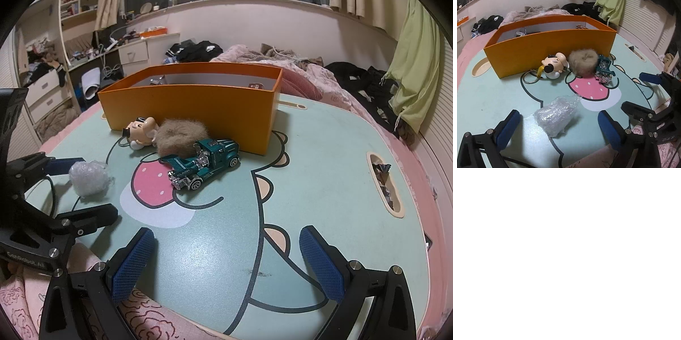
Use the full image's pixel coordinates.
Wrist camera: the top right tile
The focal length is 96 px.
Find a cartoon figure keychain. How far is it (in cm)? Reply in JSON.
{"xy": [555, 66], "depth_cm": 13.3}
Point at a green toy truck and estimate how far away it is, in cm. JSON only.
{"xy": [604, 70], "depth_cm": 13.8}
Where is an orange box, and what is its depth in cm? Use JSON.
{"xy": [552, 48], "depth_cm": 14.1}
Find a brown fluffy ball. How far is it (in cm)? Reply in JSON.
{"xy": [583, 64], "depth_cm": 13.8}
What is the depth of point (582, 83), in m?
0.147
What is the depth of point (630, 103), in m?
0.102
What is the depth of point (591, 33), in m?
0.136
